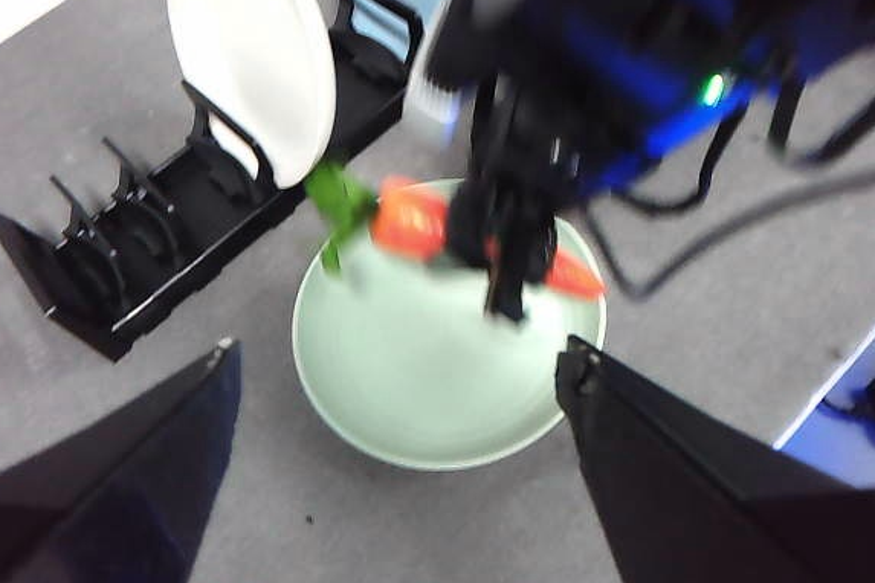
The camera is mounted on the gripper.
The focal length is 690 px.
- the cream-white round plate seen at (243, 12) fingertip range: 44.2 centimetres.
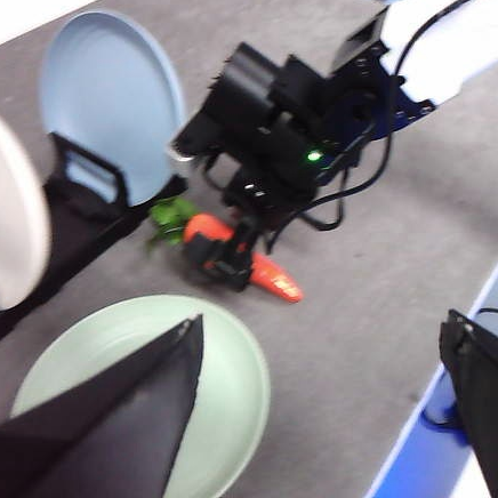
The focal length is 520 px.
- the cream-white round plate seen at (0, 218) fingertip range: 45.0 centimetres.
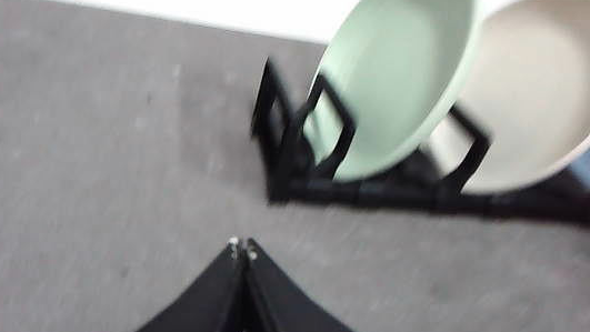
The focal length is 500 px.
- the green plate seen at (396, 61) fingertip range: 36.5 centimetres.
